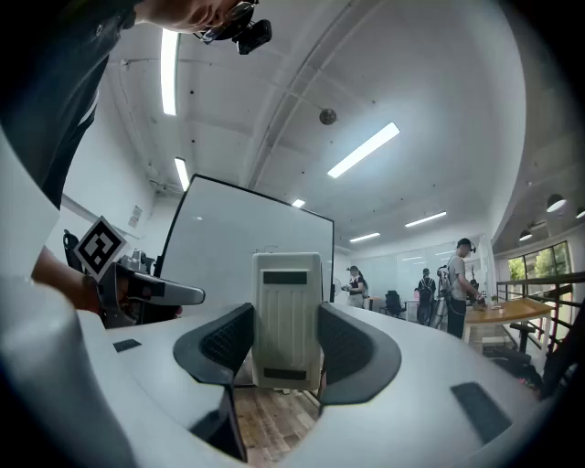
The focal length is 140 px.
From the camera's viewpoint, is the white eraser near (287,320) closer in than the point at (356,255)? Yes
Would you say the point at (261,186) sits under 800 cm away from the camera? Yes
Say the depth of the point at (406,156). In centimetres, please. Looks like 233.4 cm.
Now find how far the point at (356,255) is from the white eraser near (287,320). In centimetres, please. Around 683.3 cm, point to point.
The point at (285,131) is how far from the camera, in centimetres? Close to 228.6 cm.
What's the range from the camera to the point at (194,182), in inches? 32.2 in from the camera.
